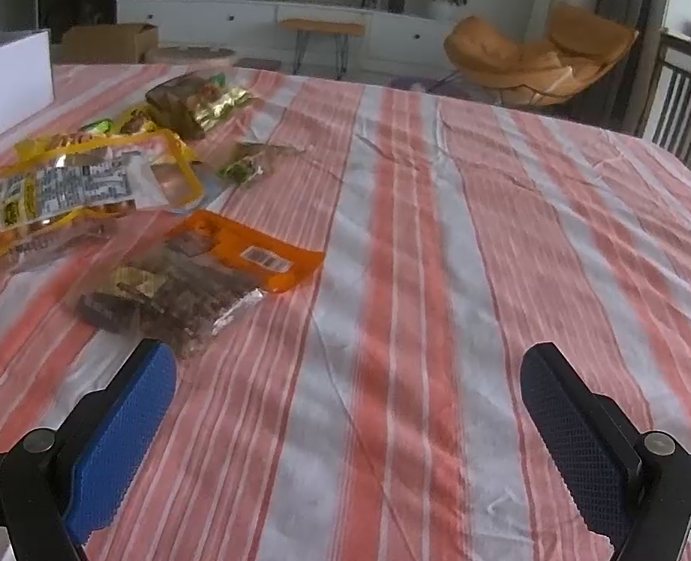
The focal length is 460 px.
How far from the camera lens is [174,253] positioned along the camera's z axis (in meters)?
0.266

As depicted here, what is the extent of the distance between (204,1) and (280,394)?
3074 millimetres

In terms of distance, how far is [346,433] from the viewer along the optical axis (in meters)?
0.202

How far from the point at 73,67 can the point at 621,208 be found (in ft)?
2.728

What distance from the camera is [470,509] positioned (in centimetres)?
17.5

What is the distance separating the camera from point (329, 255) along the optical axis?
307mm

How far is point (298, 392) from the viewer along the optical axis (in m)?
0.217

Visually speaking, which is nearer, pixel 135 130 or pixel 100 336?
pixel 100 336

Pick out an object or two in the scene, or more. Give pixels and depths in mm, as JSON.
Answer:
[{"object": "small green sachet", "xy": [245, 169], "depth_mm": 351}]

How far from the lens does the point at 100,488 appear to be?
68 mm

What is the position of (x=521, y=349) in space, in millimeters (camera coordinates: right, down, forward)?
(100, 42, 253)

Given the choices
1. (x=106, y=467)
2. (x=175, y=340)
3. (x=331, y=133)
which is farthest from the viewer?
(x=331, y=133)

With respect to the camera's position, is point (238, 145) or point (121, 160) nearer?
point (121, 160)

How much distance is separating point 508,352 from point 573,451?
177mm

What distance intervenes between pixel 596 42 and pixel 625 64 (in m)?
0.412

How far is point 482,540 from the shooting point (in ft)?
0.536

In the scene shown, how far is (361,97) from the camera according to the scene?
23.35 inches

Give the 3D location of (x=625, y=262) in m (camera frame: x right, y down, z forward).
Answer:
(0.234, -0.008, 0.338)
